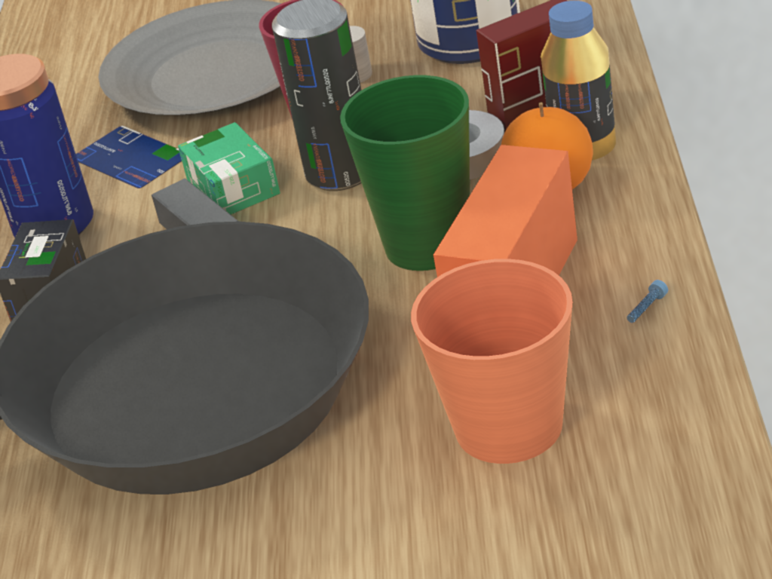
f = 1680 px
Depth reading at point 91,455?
103.2 cm
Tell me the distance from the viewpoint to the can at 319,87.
117.5 cm
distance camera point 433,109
113.4 cm
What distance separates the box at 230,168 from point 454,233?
24.2 cm
